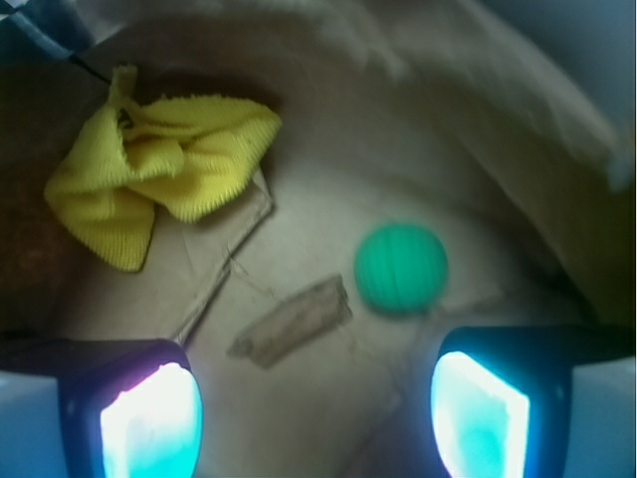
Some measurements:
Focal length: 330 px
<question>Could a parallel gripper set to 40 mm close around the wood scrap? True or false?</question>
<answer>true</answer>
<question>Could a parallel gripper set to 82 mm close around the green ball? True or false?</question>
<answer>true</answer>
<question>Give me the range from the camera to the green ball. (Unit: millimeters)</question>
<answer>about 155 mm</answer>
